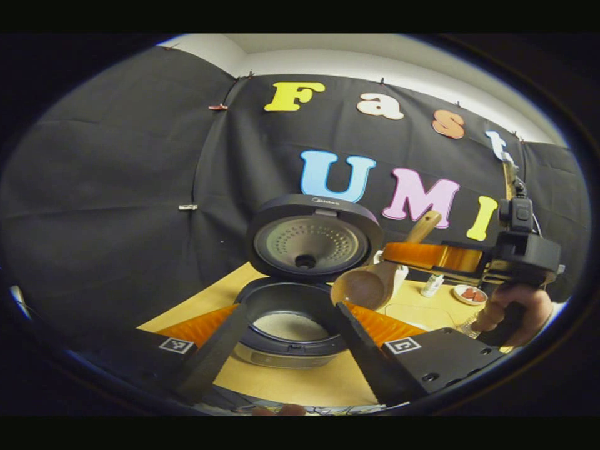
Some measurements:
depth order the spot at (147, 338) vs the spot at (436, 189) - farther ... The spot at (436, 189).
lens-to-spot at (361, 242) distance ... 342 millimeters.
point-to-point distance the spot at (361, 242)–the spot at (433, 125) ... 848 millimeters.
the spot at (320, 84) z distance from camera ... 726 millimeters.
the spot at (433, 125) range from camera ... 677 millimeters.
